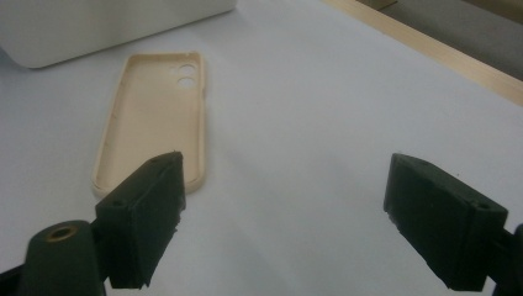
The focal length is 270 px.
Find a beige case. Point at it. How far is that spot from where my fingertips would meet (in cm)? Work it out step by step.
Where the fingertips would meet: pixel (282, 163), depth ≈ 11.2 cm
Beige case: pixel (153, 117), depth ≈ 24.2 cm
Forward = object depth - fingertip depth = 24.2 - 11.2 = 13.0 cm
Right of the fingertips ≈ -10.6 cm
Down from the fingertips ≈ -3.4 cm
Straight-line distance = √(forward² + right² + down²) = √(13.0² + (-10.6)² + (-3.4)²) = 17.1 cm
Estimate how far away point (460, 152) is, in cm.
24.1
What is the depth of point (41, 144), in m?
0.219
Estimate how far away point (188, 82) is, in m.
0.275
